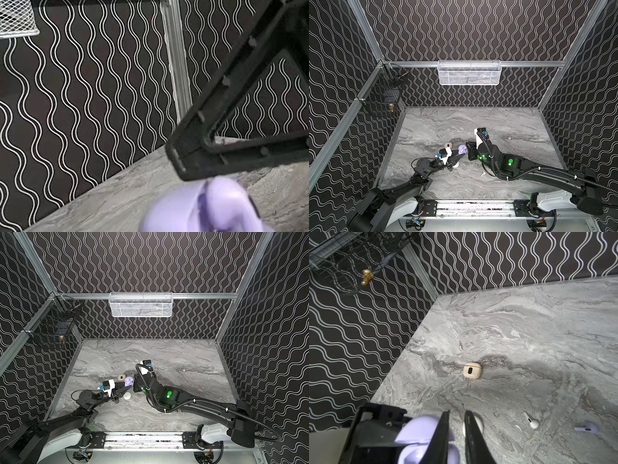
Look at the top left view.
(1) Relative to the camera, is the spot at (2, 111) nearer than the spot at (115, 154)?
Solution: yes
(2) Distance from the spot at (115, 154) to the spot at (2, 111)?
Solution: approximately 0.253 meters
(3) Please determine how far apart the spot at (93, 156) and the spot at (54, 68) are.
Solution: approximately 0.196 meters
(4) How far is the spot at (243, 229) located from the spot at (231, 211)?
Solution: approximately 0.006 meters
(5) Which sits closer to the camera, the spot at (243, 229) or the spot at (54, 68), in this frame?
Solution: the spot at (243, 229)
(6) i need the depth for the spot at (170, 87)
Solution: approximately 0.947 meters
